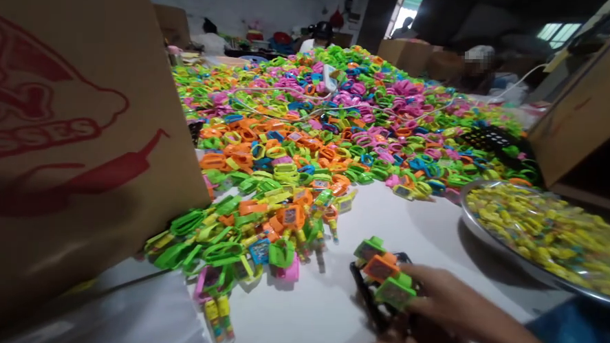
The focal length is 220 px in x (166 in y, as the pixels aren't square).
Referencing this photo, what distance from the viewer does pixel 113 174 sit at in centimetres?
29.0

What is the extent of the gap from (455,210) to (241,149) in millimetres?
636

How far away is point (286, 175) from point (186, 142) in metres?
0.270

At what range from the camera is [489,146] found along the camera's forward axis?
78.5 cm

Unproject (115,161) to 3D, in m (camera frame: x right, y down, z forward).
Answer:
(-0.233, -0.017, 0.281)

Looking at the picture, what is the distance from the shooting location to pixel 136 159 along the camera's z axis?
0.297 metres

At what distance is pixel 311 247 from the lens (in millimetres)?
431

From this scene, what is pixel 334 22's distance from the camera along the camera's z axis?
542.3cm

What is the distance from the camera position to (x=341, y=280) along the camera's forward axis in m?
0.388

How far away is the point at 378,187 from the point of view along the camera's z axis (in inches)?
25.04

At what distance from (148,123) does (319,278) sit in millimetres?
408

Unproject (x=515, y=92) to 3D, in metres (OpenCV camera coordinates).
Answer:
(2.718, -1.344, 2.526)

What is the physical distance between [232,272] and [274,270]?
7.0 cm

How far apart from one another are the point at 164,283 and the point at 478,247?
607 mm

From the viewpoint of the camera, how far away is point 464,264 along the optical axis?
1.445 feet

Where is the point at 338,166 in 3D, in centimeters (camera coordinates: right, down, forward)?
(10.7, -2.2, 67.1)

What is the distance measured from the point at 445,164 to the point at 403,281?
0.570 metres

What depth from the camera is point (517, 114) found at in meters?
1.058
